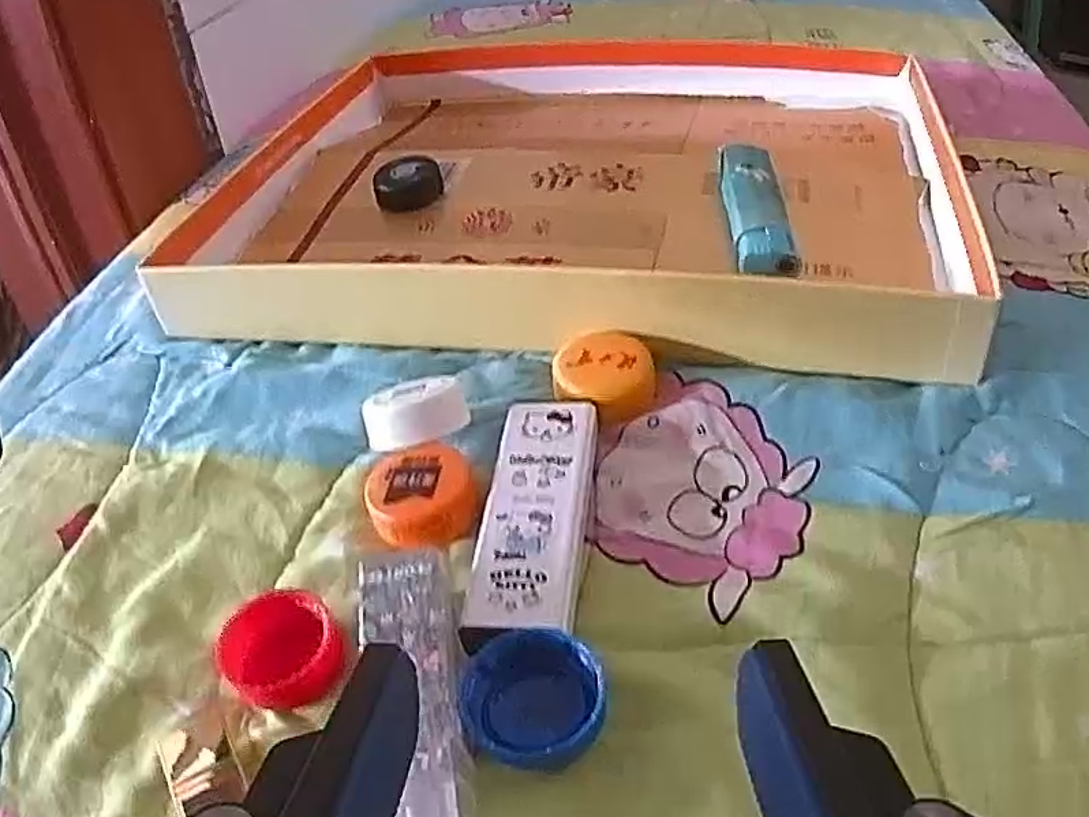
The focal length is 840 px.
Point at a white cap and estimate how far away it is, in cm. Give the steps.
Pixel: (412, 415)
Endpoints: (363, 422), (468, 405)
Apparent span = √((468 - 363)² + (422 - 405)²) = 106 px
True span ≈ 3.1 cm
Distance = focal length × true span / apparent span = 840 × 3.1 / 106 = 24.6 cm
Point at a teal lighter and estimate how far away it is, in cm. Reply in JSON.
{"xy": [758, 206], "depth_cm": 30.0}
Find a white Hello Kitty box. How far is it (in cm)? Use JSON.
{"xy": [535, 517], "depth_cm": 20.8}
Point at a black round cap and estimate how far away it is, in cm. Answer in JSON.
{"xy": [405, 186], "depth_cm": 33.8}
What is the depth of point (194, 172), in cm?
43.9
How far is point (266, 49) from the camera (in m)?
0.490
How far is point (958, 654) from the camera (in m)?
0.178
